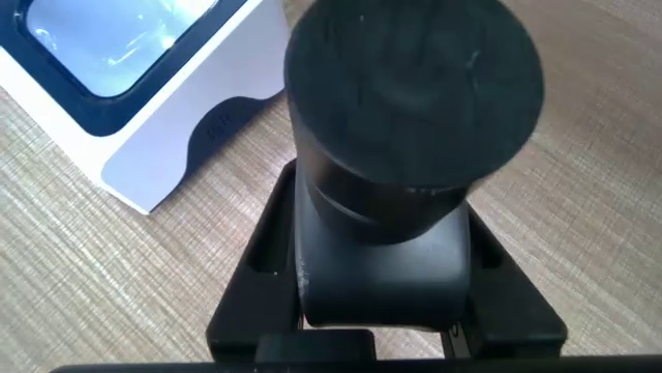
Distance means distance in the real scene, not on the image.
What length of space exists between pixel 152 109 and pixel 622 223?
21.6 centimetres

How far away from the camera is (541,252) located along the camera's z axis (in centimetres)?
16.1

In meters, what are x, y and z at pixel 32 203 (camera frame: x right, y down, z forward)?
(-0.153, 0.010, 0.176)

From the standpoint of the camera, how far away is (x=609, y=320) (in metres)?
0.152

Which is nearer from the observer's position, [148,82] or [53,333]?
[148,82]

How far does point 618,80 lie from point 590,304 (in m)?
0.126

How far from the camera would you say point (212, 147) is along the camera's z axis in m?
0.169

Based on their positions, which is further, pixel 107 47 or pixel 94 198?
pixel 94 198

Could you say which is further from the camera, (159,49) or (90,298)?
(90,298)

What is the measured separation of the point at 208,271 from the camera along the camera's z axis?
0.534 feet

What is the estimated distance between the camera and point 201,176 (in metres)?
0.177

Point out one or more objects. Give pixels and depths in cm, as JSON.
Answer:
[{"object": "scanner", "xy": [136, 84], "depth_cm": 12.7}]

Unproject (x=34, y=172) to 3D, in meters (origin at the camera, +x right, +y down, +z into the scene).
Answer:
(-0.156, -0.007, 0.181)

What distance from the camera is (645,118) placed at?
181 millimetres

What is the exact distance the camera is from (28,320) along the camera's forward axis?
0.523 ft

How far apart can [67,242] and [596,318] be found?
0.831ft

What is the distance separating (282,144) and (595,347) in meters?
0.173

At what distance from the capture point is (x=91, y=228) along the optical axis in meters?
0.171
